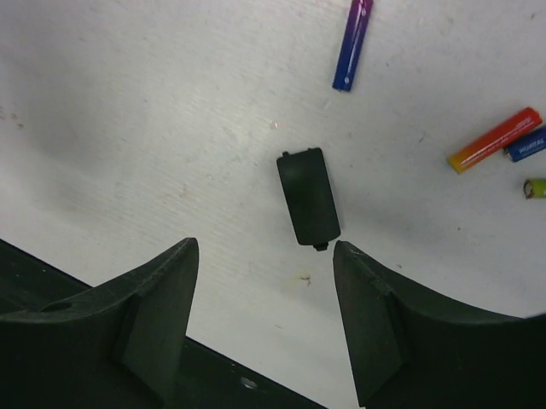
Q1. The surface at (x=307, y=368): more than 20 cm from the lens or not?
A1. yes

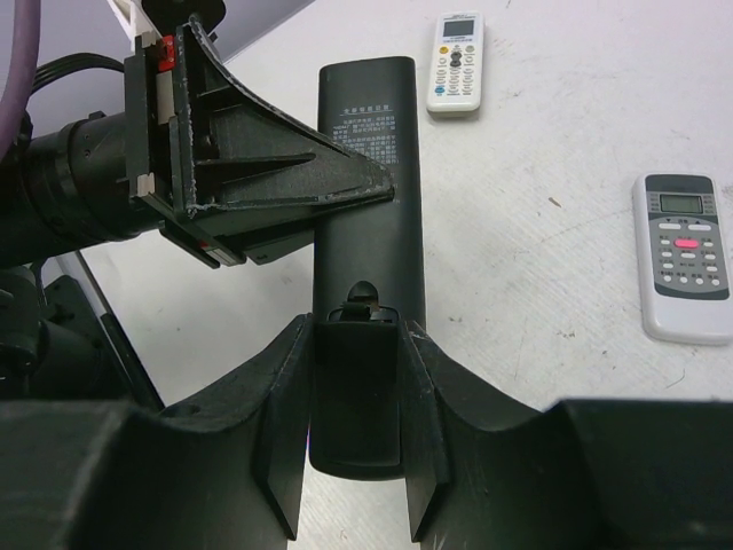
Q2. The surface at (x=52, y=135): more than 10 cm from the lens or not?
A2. yes

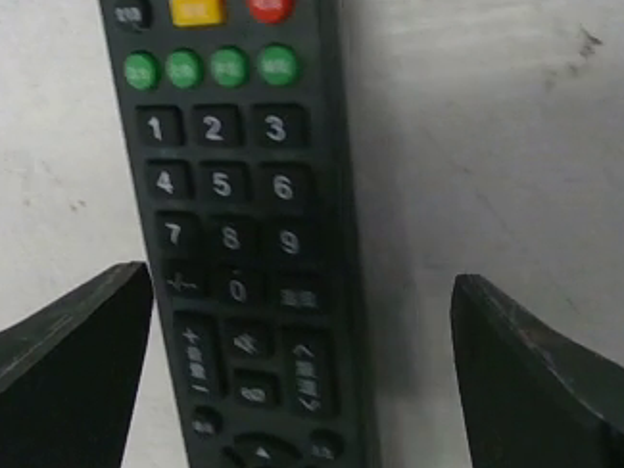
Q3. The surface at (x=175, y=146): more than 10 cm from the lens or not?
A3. yes

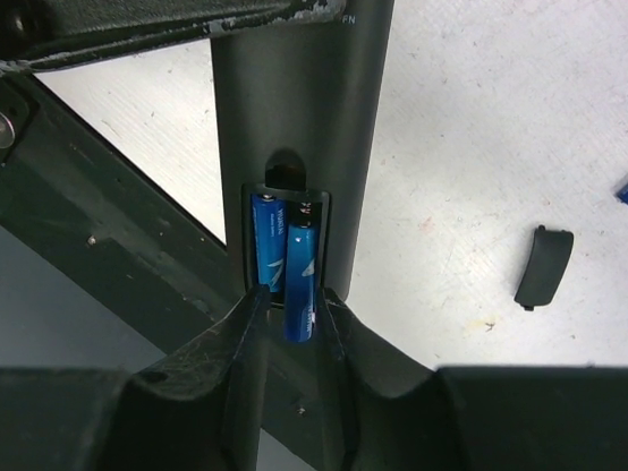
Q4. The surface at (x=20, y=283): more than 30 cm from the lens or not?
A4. yes

